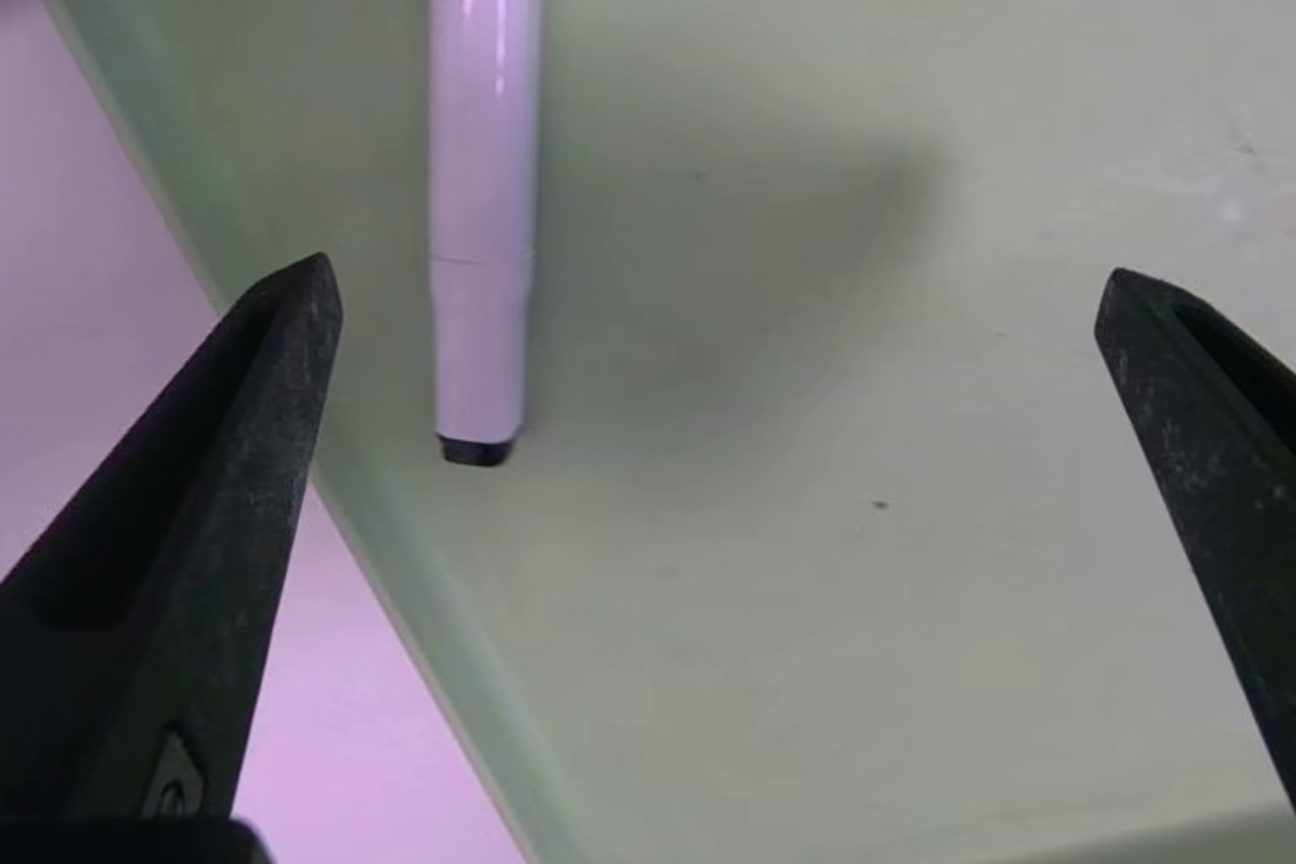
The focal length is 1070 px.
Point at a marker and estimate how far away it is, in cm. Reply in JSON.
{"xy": [480, 65], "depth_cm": 15.9}
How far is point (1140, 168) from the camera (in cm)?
16.0
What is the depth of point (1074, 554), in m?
0.180
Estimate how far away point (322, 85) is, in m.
0.177
